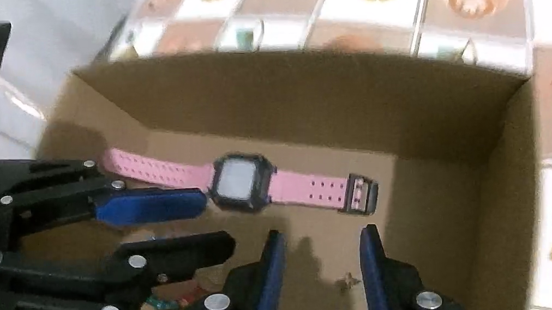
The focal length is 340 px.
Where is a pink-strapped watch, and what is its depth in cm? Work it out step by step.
Pixel: (239, 182)
Endpoints: (237, 209), (241, 153)
Span in the image = √((241 - 237)² + (209 - 153)²) = 56 px
Actual span ≈ 4.1 cm
Distance from the camera = focal length × actual span / span in the image = 340 × 4.1 / 56 = 24.9 cm
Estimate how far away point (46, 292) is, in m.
0.075
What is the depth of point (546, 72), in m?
0.222
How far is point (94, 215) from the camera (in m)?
0.140
